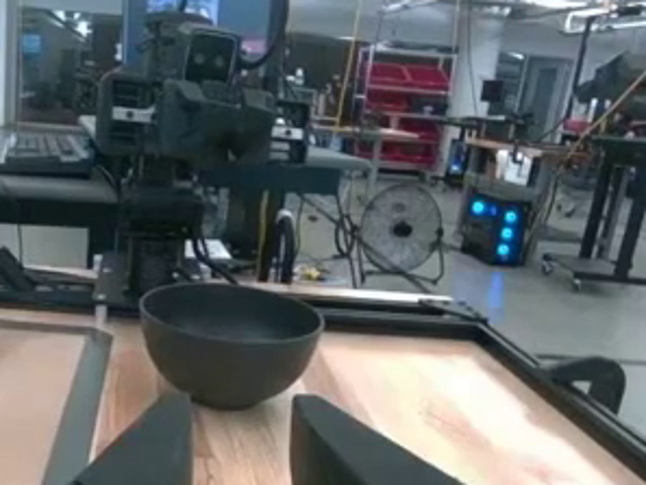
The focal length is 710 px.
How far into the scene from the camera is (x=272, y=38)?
3.405ft

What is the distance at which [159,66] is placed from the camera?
604 mm

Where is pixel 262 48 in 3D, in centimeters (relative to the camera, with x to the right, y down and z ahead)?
(-9.5, -28.5, 107.1)

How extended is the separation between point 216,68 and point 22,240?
579mm

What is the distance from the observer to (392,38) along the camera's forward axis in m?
5.489

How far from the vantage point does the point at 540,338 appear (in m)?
3.564

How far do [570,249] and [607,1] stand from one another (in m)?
1.927

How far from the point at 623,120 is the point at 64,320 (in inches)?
172.00

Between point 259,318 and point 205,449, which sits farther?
point 259,318

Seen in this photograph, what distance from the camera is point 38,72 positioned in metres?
4.681

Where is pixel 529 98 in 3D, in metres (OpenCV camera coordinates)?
(1.370, -0.973, 5.329)

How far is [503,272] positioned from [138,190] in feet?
13.792

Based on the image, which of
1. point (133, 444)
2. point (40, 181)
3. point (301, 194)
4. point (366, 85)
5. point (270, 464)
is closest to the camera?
point (133, 444)

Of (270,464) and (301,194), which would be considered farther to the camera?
(301,194)

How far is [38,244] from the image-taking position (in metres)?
1.046

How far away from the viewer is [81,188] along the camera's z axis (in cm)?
106.1

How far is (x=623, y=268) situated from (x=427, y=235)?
1254 mm

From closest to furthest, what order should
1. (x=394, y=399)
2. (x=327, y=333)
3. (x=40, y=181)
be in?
1. (x=394, y=399)
2. (x=327, y=333)
3. (x=40, y=181)

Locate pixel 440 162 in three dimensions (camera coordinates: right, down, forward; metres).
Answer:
(0.793, -0.560, 5.348)

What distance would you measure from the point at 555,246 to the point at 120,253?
15.320 ft

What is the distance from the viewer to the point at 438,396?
653mm

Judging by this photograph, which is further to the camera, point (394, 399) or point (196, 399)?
point (394, 399)

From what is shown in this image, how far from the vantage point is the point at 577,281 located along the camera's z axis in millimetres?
4745
